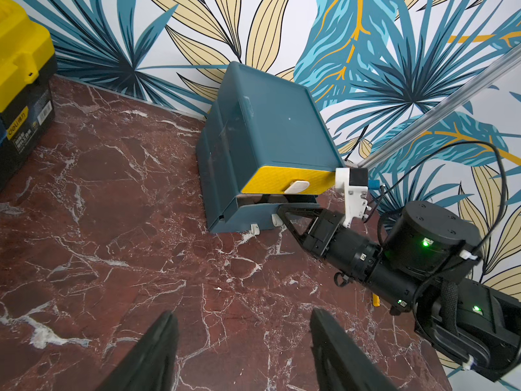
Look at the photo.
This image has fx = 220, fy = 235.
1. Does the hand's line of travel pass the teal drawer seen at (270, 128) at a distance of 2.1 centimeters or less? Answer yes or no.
No
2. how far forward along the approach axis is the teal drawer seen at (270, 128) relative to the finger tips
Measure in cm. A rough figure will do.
29 centimeters
